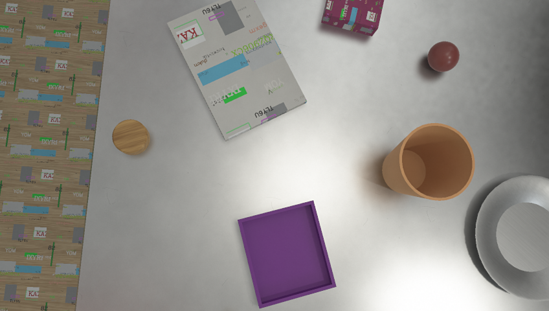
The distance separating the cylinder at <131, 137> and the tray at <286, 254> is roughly 23.9 centimetres.
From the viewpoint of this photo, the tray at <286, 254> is 56.1 centimetres away.
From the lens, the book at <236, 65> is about 58.1 centimetres away.
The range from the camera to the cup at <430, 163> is 57.8 centimetres.
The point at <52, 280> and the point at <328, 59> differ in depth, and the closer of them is the point at <328, 59>.
